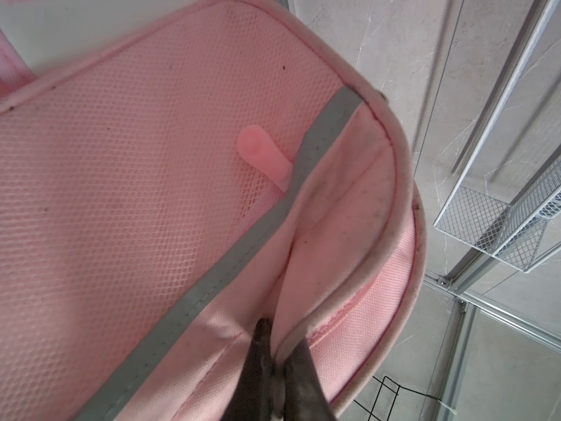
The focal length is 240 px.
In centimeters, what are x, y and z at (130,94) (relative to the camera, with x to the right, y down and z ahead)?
(-5.8, -4.2, 8.9)

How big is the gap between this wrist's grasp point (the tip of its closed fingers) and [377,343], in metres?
0.050

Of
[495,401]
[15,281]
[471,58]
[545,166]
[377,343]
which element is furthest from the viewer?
[495,401]

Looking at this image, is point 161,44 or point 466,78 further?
point 466,78

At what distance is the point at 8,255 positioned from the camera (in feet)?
0.251

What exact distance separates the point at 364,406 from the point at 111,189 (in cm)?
81.9

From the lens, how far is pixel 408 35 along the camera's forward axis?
32.3 cm

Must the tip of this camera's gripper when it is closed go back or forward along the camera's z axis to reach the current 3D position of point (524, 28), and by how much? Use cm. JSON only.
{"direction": "forward", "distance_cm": 16.3}

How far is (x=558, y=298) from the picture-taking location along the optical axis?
1.719 ft

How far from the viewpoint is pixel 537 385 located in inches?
23.53

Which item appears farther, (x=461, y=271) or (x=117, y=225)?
(x=461, y=271)

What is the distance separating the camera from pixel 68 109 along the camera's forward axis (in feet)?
0.274

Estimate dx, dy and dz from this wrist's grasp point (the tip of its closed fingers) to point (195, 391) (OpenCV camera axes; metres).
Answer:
(-0.034, 0.023, 0.005)

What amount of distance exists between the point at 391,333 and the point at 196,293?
0.295ft

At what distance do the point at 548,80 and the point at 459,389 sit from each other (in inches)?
26.60

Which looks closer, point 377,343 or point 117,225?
point 117,225

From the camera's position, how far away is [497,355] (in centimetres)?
64.2

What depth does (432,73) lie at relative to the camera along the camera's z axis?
342 mm

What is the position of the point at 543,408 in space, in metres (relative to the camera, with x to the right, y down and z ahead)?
(0.619, 0.437, 0.577)

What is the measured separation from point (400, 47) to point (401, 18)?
3.4cm

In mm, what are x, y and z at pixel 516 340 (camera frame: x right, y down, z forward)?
(632, 326, 647)

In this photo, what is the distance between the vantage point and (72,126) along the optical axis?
0.273 feet

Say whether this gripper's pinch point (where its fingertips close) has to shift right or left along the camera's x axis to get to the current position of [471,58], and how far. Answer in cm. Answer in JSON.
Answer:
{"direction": "right", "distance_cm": 25.4}

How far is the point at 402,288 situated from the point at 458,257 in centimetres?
66.6

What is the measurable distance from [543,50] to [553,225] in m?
0.274

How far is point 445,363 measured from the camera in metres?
0.662

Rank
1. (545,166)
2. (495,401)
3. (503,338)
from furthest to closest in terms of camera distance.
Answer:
(503,338), (495,401), (545,166)
